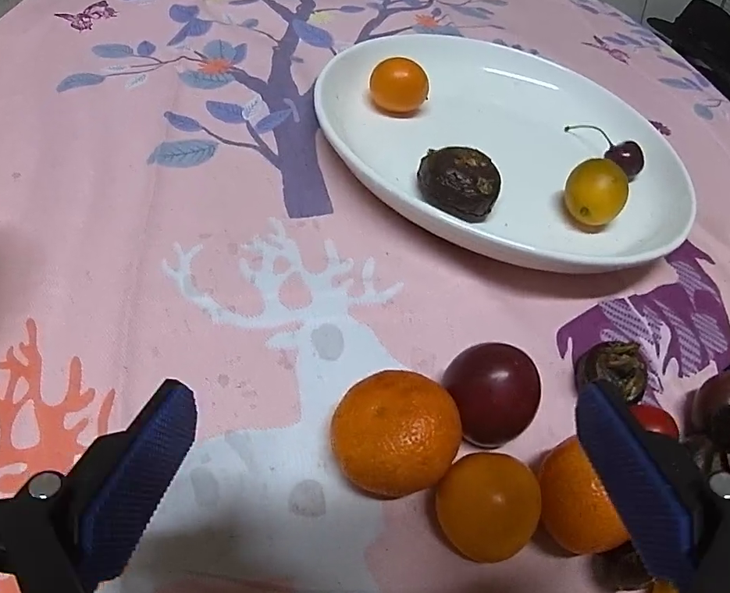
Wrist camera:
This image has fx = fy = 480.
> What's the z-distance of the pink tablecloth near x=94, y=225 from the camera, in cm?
21.3 centimetres
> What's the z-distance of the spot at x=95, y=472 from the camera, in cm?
7.5 centimetres
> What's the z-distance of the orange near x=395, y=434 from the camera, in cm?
14.5 centimetres
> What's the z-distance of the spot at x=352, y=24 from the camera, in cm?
39.5 centimetres
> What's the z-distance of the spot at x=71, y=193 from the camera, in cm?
22.3 centimetres
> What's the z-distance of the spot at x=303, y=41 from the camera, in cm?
36.7 centimetres
